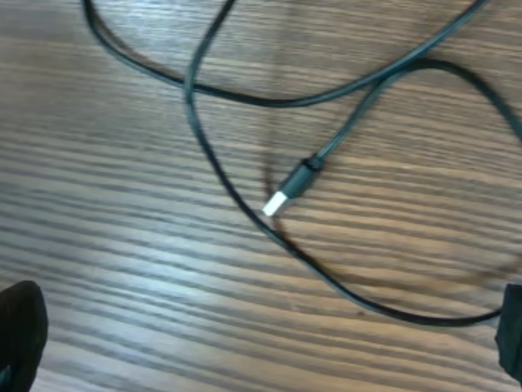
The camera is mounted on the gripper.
What is the current distance between the fingertips and the small plug at (x=303, y=177)? Measure in centimeters.
~10.0 centimetres.

